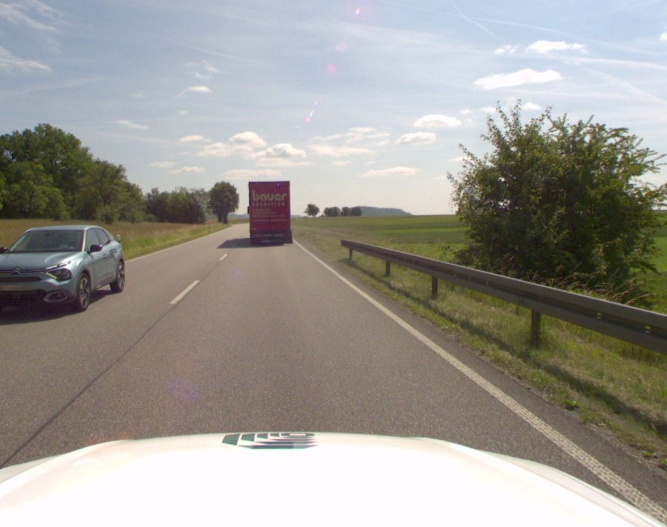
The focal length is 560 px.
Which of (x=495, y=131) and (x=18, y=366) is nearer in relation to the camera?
(x=18, y=366)

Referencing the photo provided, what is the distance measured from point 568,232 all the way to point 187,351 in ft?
39.8

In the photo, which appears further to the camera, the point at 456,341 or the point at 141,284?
the point at 141,284

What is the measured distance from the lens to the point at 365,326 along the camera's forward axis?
326 inches

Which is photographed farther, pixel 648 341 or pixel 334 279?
pixel 334 279

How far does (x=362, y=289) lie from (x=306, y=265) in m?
6.92

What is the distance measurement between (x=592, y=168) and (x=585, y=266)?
3145mm

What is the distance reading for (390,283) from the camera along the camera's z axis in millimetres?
13321

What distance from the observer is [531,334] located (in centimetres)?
707

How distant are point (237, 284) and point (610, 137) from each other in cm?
1139

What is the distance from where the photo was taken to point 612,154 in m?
16.5

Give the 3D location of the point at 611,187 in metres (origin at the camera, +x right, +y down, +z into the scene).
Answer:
(7.00, -1.99, 15.46)

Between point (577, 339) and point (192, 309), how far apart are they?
5.96 meters

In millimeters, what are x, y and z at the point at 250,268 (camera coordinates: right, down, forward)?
(-2808, 142, 18238)

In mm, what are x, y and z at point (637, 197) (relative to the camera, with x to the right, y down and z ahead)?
(7632, -1728, 15523)

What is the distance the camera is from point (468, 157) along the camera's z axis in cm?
1549

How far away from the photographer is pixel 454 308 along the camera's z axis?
969cm

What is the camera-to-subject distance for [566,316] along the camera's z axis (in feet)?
20.1

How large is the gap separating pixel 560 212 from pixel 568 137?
2723mm

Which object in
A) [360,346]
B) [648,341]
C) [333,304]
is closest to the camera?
[648,341]

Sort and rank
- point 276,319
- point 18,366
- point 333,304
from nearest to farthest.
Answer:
point 18,366, point 276,319, point 333,304

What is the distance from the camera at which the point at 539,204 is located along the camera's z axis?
15890 millimetres

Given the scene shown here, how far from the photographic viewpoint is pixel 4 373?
220 inches
